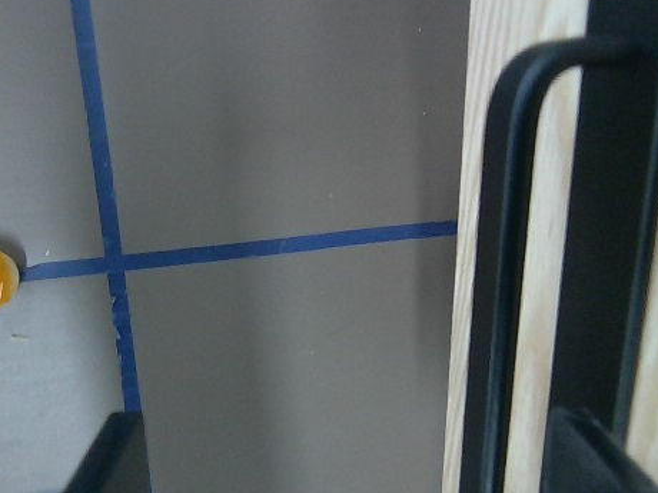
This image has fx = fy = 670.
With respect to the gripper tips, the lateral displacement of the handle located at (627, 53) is 3 inches right.
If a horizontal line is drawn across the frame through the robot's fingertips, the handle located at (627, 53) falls above it.
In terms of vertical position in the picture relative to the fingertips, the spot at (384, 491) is further down.
